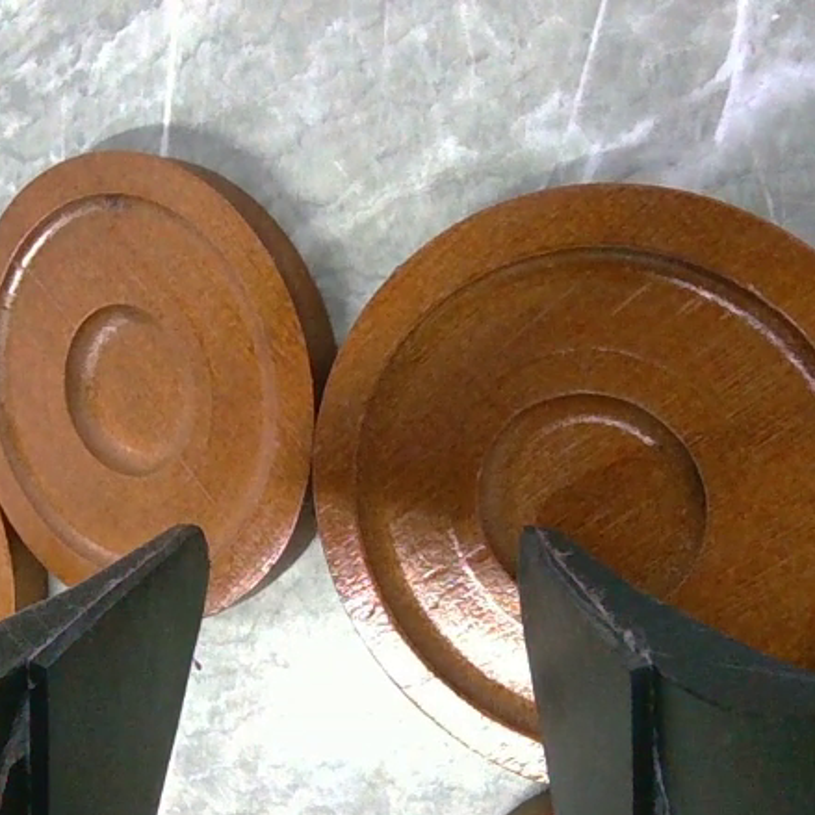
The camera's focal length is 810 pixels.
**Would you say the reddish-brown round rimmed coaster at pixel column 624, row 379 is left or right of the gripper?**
right

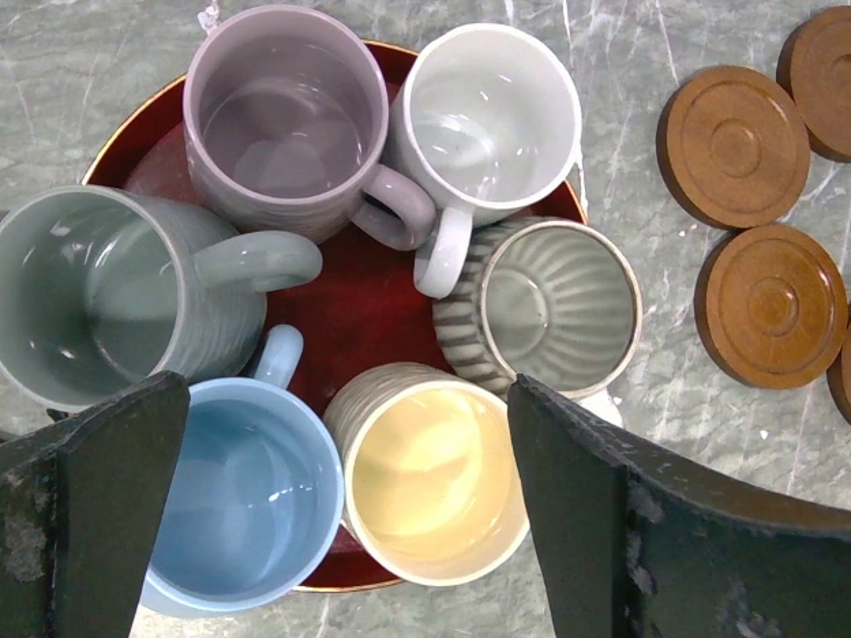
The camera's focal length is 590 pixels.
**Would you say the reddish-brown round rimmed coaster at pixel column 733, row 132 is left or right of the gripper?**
right

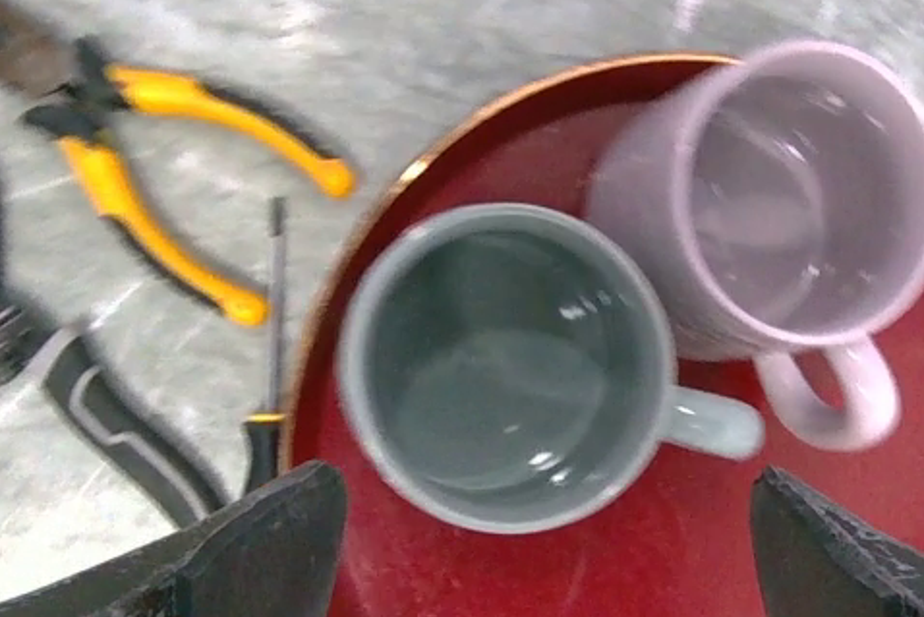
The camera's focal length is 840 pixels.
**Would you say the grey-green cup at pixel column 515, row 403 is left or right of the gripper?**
left

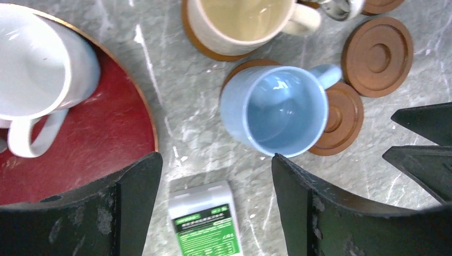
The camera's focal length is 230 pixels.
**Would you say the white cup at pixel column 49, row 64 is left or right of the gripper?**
left

